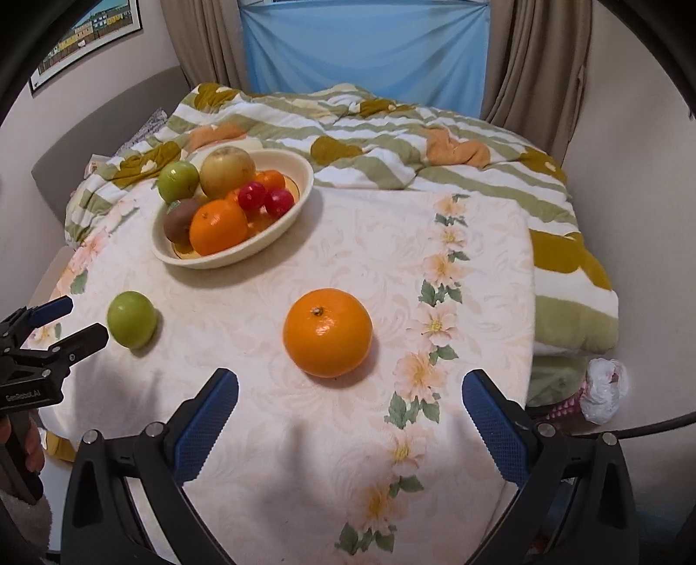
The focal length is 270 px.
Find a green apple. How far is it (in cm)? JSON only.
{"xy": [177, 181], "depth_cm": 23.9}
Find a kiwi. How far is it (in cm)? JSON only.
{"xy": [179, 214], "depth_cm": 22.7}
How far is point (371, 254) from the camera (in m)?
0.243
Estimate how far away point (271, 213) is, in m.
0.253
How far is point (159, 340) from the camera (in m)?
0.202
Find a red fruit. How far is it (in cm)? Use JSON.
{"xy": [279, 201], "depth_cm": 25.0}
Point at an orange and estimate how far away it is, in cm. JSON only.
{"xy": [327, 330], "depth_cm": 15.5}
